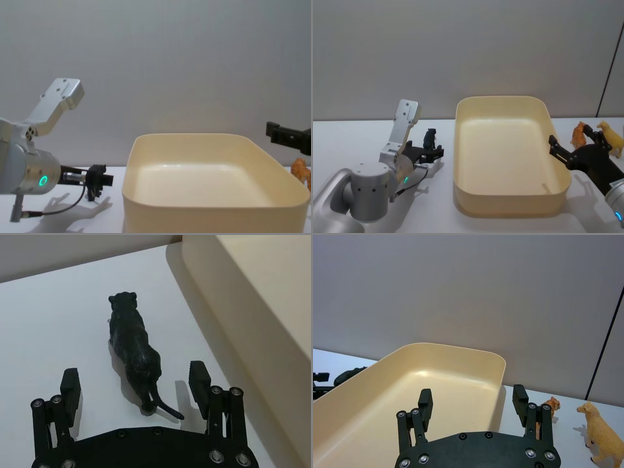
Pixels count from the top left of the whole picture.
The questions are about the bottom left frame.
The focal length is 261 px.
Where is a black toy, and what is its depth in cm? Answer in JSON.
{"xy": [130, 340], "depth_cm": 17.3}
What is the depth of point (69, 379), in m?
0.17
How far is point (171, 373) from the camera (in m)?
0.20
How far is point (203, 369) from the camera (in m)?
0.17
